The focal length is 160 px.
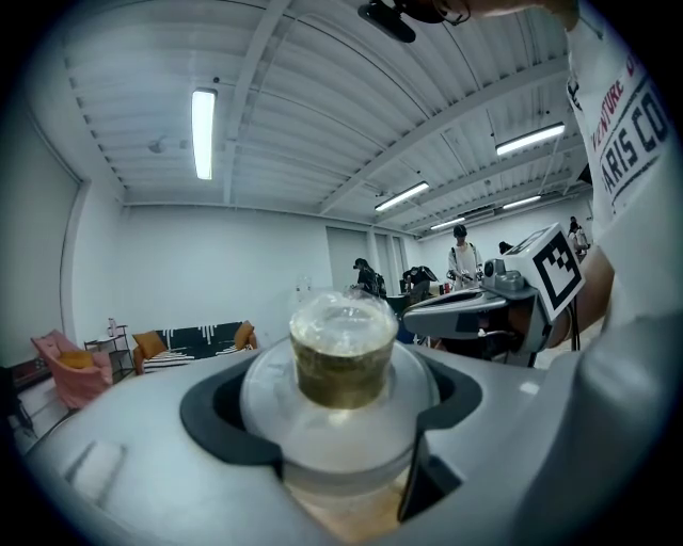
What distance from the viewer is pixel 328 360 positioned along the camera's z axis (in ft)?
0.21

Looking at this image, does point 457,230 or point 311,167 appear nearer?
point 457,230

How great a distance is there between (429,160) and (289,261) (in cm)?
325.6

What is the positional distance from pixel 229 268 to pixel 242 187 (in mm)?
1452

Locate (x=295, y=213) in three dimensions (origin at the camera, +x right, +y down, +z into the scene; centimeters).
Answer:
(-97.1, -128.9, 346.1)

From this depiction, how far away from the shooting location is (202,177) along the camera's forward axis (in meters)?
1.46

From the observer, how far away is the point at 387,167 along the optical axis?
2479 mm

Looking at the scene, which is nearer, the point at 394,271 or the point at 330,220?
the point at 330,220

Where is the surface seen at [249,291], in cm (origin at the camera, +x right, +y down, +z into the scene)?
(-158.5, 37.5, 265.2)

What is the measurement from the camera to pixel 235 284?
2.53 metres

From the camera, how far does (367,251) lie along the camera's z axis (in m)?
4.92

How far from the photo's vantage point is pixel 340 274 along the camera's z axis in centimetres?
410.8

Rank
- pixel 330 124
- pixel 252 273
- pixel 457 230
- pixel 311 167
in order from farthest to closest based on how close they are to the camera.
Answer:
pixel 252 273, pixel 311 167, pixel 457 230, pixel 330 124

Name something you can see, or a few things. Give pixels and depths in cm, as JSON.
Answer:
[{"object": "container", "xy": [339, 362], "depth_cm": 6.3}]

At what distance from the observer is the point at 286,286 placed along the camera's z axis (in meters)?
3.09

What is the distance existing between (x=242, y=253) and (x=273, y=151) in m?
1.79

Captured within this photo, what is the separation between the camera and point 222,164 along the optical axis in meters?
1.77

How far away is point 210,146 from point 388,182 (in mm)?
3001
